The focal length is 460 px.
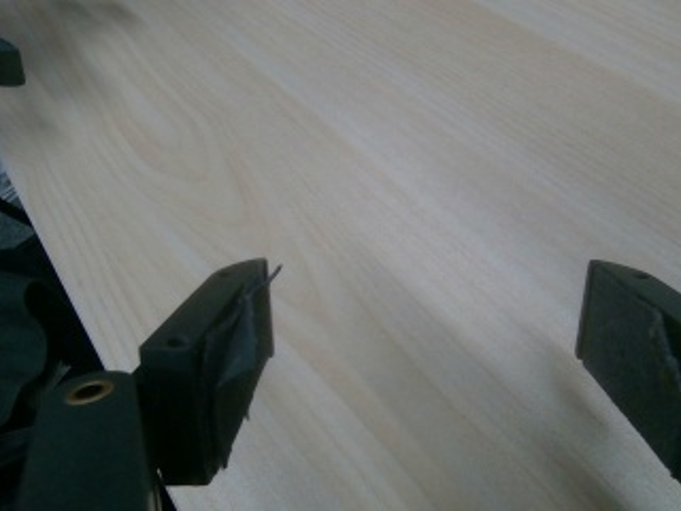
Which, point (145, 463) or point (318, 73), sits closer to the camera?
point (145, 463)

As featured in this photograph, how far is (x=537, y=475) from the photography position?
10.6 cm

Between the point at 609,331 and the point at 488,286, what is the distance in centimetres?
4.9

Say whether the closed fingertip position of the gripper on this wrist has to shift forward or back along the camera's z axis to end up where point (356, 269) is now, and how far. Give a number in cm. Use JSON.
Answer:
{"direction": "forward", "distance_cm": 3.3}

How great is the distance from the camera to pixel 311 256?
151 mm

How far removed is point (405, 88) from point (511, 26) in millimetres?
48

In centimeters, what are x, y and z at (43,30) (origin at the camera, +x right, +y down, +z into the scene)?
(-15.5, -11.8, 25.6)

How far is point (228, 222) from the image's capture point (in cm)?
16.6

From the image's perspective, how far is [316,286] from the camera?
0.145m

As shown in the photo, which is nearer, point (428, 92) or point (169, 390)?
point (169, 390)

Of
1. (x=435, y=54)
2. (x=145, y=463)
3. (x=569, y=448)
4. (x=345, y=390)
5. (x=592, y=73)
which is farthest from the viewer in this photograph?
(x=435, y=54)

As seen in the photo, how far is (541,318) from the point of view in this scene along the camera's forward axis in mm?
121

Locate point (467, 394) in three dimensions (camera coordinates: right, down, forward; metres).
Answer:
(0.033, 0.036, 0.118)

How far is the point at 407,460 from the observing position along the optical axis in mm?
116

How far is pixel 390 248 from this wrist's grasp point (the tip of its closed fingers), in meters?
0.034

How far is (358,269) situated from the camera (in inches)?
5.66

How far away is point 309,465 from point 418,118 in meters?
0.117

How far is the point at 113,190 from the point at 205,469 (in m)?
0.150

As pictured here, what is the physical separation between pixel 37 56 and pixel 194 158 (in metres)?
0.131

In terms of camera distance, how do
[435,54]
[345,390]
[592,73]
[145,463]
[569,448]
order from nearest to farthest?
[145,463]
[569,448]
[345,390]
[592,73]
[435,54]

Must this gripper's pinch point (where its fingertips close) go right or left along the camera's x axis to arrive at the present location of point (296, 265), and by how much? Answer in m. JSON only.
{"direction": "left", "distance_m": 0.033}

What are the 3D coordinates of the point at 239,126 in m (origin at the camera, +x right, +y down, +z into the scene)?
(-0.039, -0.051, 0.186)

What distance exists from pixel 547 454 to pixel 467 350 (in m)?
0.032

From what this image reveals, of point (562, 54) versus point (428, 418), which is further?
point (562, 54)

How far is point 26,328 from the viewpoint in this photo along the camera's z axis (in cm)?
26.6

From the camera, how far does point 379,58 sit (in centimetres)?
18.2

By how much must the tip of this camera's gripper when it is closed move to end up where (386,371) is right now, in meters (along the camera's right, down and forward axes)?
(-0.006, 0.025, 0.016)
